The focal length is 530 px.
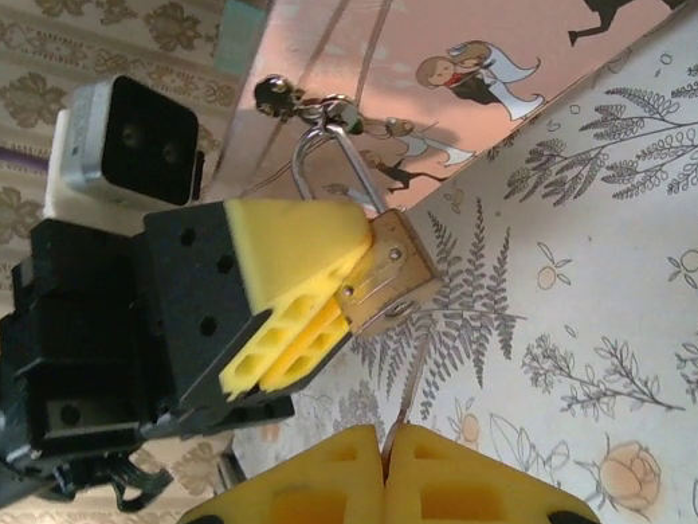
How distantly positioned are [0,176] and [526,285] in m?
0.661

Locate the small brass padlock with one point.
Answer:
[396,286]

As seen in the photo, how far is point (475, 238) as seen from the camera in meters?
0.217

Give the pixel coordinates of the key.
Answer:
[408, 390]

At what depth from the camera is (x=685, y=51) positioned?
5.34 inches

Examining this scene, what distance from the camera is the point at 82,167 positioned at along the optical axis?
0.182 metres

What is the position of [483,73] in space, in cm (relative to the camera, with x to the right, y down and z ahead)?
(4.1, -5.7, 15.6)

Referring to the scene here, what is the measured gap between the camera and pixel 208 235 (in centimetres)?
15.0

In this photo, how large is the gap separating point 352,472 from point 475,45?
0.121m

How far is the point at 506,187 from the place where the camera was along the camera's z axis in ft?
0.666

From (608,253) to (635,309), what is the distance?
0.78 inches

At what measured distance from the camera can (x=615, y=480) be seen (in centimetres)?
13.5

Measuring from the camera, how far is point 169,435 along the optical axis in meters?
0.160

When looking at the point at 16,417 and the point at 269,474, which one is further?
the point at 16,417

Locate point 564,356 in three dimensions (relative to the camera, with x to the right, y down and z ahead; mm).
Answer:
(67, 29, 159)

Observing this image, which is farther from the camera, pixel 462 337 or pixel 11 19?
pixel 11 19

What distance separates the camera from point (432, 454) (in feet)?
0.260

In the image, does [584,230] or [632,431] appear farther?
[584,230]
